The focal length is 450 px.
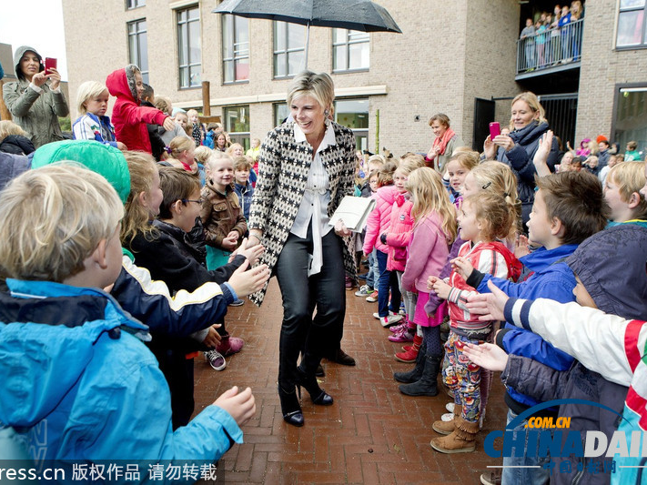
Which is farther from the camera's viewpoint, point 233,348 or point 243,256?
point 233,348

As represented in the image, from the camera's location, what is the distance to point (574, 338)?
1593mm

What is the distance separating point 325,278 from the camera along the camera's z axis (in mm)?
3111

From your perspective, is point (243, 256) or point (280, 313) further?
point (280, 313)

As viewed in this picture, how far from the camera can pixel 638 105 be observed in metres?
13.1

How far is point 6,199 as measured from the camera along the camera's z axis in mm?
1170

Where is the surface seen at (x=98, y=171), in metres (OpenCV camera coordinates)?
(-0.86, -0.27, 1.74)

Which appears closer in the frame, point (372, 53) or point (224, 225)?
point (224, 225)

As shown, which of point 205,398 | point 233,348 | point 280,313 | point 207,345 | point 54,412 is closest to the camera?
point 54,412

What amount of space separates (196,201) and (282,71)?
1836 centimetres

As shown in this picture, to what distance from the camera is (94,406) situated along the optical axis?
109cm

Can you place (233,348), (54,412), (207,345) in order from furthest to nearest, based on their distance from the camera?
(233,348) → (207,345) → (54,412)

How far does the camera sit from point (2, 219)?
1.15 metres

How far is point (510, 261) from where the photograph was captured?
2.77 meters

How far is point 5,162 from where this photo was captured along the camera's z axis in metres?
1.41

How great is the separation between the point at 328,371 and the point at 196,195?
6.73ft

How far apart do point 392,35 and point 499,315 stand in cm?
1640

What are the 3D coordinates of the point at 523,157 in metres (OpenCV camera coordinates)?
(1.84, -0.78, 4.17)

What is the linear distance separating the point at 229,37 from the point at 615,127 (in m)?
16.0

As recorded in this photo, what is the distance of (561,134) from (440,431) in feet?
50.4

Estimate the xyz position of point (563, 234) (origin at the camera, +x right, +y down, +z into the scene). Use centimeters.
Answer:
(114, -4, 216)

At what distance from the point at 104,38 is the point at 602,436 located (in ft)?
96.0

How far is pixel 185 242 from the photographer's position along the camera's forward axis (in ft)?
8.31
